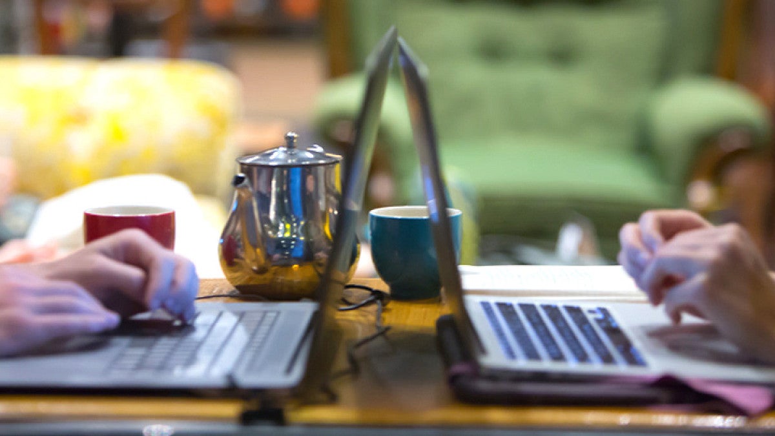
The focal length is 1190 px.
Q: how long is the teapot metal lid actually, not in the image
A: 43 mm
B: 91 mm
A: B
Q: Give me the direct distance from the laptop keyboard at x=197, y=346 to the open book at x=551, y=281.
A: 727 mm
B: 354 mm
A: B
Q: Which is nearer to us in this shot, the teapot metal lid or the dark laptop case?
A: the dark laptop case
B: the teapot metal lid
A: A
